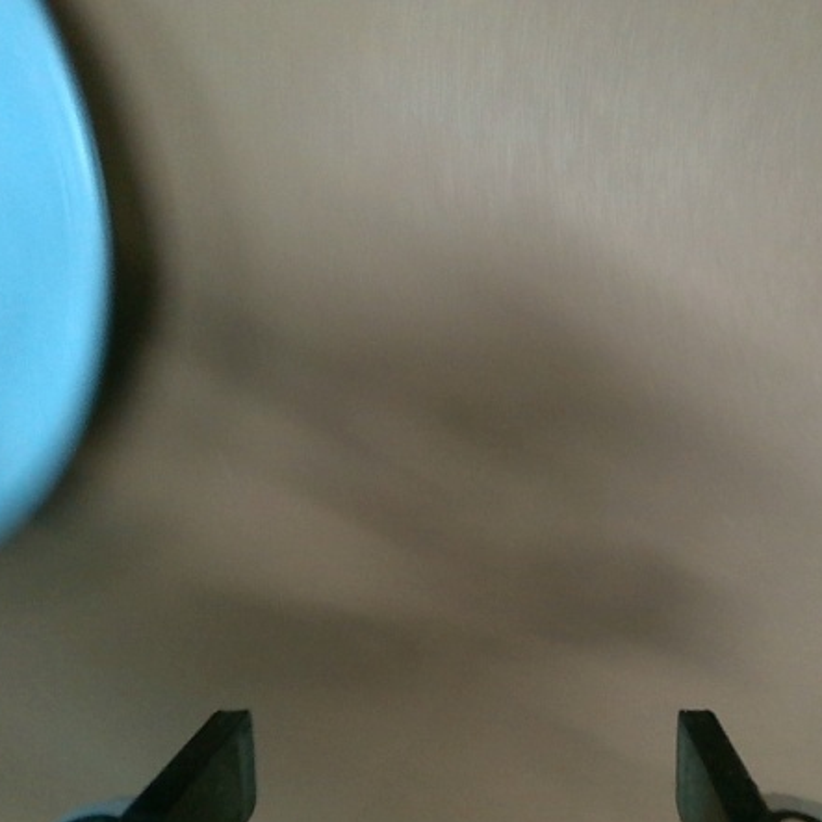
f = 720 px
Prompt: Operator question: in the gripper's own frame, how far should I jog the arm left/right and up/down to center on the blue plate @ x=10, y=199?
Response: left: 112 mm, up: 123 mm

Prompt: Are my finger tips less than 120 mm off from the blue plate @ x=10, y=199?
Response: nope

